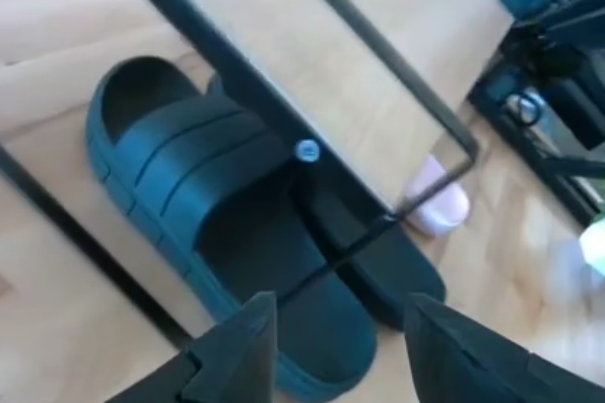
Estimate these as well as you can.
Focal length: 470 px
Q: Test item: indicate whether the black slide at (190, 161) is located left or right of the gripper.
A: Left
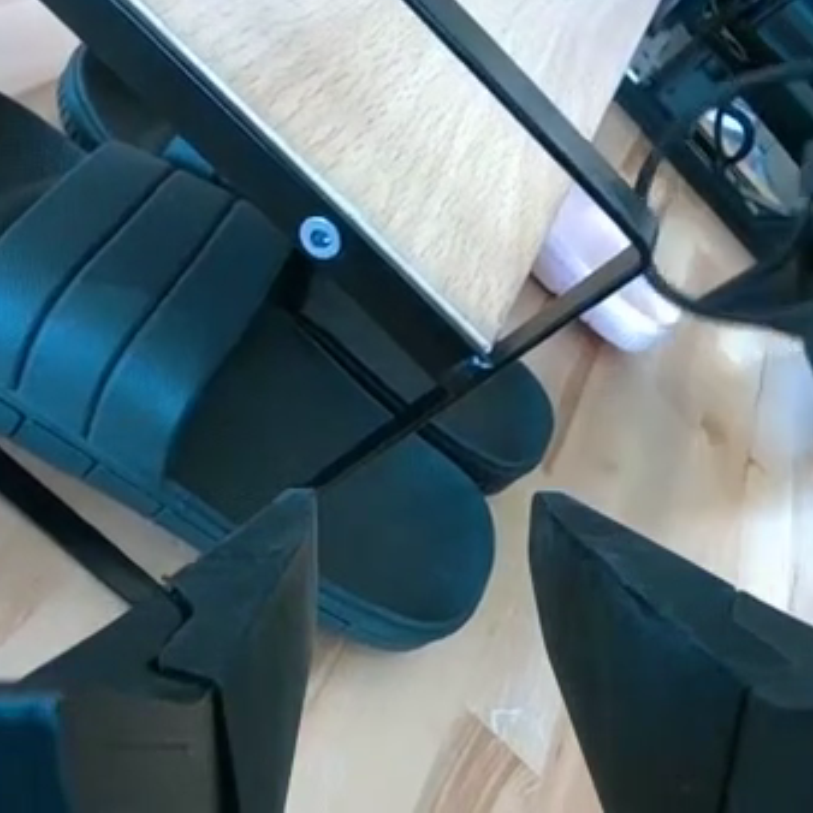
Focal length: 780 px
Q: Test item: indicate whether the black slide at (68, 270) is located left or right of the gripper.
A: Left
